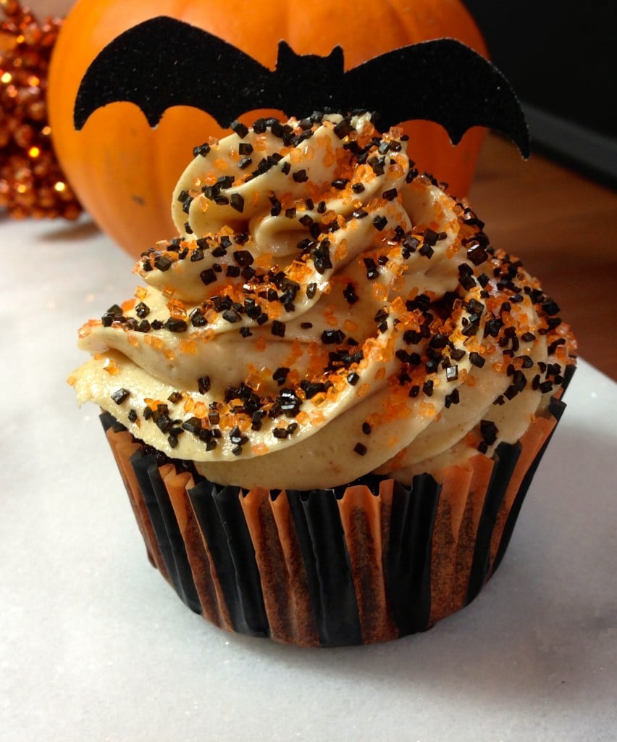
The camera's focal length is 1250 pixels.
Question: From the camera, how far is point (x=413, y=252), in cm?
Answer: 18.7 centimeters

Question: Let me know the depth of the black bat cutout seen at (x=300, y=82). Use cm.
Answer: 22.9 centimeters

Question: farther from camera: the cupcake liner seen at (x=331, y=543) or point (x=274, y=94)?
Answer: point (x=274, y=94)

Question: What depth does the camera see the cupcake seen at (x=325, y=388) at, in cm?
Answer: 18.1 centimeters

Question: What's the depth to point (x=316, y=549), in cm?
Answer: 18.7 centimeters

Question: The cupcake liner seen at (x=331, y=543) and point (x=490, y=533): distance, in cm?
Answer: 2.8 centimeters

